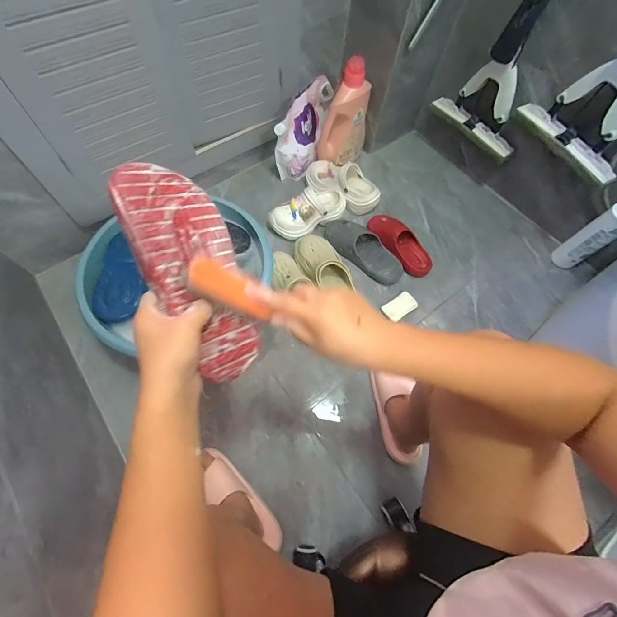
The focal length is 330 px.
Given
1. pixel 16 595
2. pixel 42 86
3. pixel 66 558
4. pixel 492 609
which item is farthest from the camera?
pixel 42 86

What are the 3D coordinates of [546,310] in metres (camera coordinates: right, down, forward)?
(0.724, 0.007, 1.006)

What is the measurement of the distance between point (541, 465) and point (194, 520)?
372 mm

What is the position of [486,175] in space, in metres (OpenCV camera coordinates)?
(0.642, -0.482, 1.185)

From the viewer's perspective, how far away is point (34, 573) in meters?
0.38

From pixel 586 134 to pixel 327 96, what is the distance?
755 millimetres

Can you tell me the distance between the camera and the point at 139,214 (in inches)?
12.15

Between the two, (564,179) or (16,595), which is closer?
(16,595)

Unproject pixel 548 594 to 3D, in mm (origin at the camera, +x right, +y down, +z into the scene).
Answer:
(175, 209, 244)

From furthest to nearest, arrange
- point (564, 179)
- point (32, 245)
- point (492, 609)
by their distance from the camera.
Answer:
point (564, 179) → point (32, 245) → point (492, 609)

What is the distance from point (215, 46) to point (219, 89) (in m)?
0.10

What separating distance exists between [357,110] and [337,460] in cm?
103.7

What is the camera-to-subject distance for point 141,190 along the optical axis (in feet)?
1.04

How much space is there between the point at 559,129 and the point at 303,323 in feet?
3.44

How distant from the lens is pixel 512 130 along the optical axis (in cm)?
100.8

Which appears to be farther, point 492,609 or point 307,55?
point 307,55

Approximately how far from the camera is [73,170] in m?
0.77

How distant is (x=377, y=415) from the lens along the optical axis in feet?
2.76

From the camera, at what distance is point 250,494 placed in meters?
0.72

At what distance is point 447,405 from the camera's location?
43.1 centimetres

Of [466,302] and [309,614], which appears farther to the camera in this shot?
[466,302]

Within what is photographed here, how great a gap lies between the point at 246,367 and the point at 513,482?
0.34 metres

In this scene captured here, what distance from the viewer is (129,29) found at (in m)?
0.67
